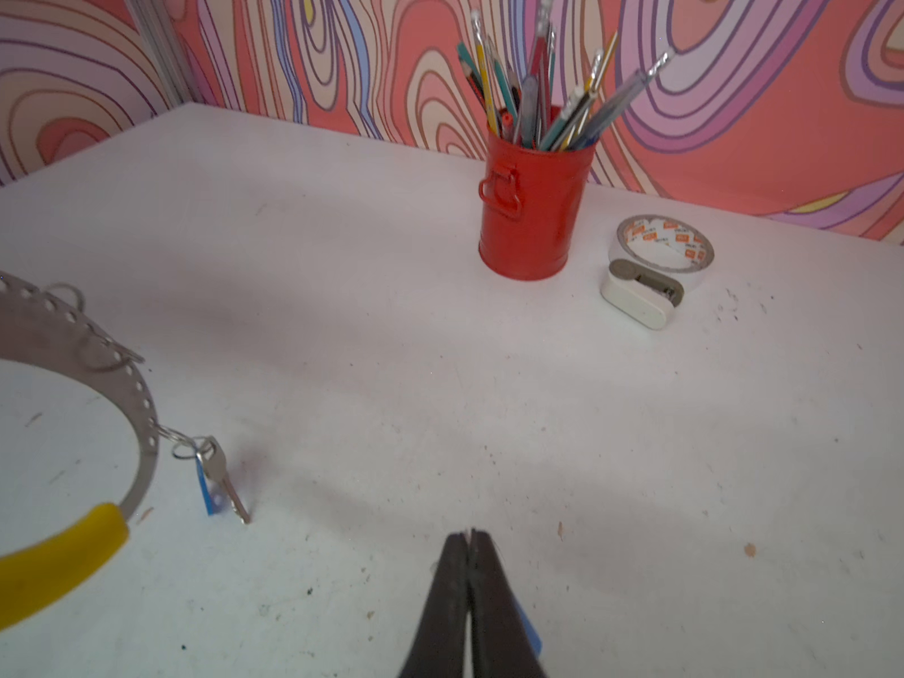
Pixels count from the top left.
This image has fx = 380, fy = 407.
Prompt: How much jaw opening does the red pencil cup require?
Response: About 83 millimetres.

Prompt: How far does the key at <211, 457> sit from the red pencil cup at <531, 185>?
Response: About 274 millimetres.

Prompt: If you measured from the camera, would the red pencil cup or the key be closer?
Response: The key.

